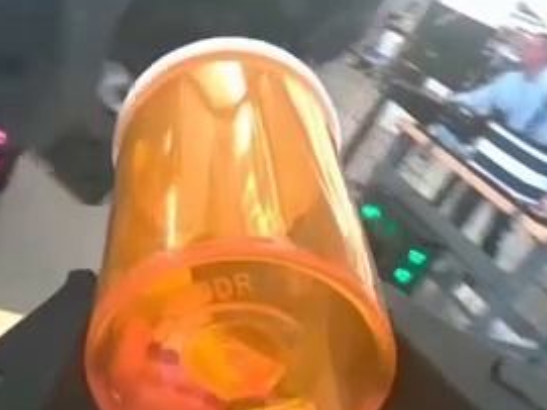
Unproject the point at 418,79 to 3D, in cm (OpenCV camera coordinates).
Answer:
(87.8, -78.1, 434.3)

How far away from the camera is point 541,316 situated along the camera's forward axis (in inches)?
145.10

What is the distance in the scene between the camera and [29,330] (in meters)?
0.080

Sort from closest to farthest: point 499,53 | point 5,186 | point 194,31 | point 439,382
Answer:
1. point 439,382
2. point 194,31
3. point 5,186
4. point 499,53

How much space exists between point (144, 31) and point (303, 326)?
0.432 ft

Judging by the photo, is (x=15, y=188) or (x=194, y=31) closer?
(x=194, y=31)

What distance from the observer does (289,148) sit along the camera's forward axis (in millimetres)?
98

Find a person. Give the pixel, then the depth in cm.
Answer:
[517, 95], 414.9 cm

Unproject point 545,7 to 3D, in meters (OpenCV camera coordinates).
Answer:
(1.571, -1.166, 4.232)

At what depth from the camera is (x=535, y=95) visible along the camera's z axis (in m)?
4.119

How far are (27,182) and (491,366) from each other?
3009 millimetres

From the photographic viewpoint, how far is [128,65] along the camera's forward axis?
0.610 feet

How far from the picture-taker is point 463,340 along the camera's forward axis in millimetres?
87

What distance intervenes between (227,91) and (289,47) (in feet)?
0.365

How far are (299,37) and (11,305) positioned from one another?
212.2cm

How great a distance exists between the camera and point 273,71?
115 mm

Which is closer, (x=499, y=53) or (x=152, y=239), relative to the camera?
(x=152, y=239)

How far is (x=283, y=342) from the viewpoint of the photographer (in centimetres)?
8.3
